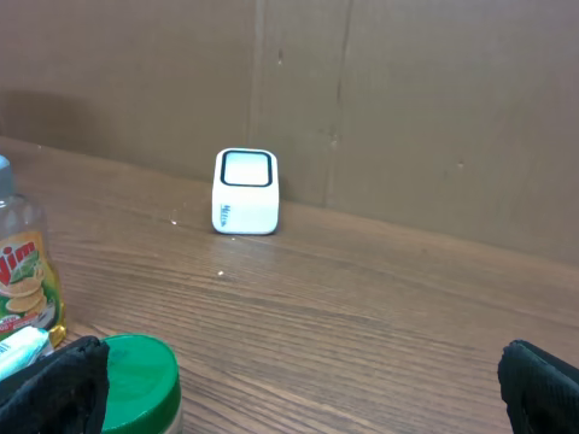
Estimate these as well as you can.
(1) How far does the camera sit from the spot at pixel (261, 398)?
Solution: Roughly 30.7 cm from the viewpoint.
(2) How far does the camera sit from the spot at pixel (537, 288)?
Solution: Roughly 47.8 cm from the viewpoint.
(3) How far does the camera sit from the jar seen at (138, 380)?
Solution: Roughly 20.9 cm from the viewpoint.
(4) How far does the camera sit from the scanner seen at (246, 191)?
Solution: Roughly 53.3 cm from the viewpoint.
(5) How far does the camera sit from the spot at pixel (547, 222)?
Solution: Roughly 53.6 cm from the viewpoint.
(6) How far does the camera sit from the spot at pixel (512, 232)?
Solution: Roughly 55.9 cm from the viewpoint.
